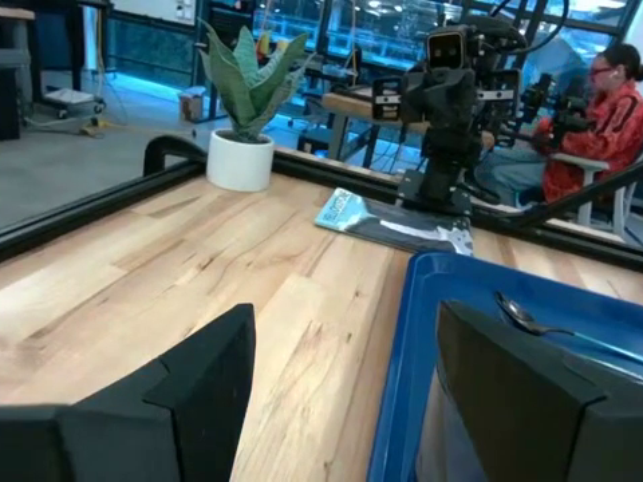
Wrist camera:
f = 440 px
Looking at point (486, 209) and point (361, 462), the one further back is point (486, 209).
From point (486, 209) to point (642, 272) it is 25.1 centimetres.
The segment joining point (82, 264) and point (6, 180) has a length of 269.0 centimetres.
As the crow flies, point (361, 462) to point (31, 173) is 306.6 centimetres.
Along the camera's viewing axis, point (82, 264) is 39.4 centimetres out.
From the viewpoint of this photo, point (446, 86) is 51.7 centimetres away.
Comparing point (642, 272) and point (6, 180), the smaller distance from the camera belongs to point (642, 272).
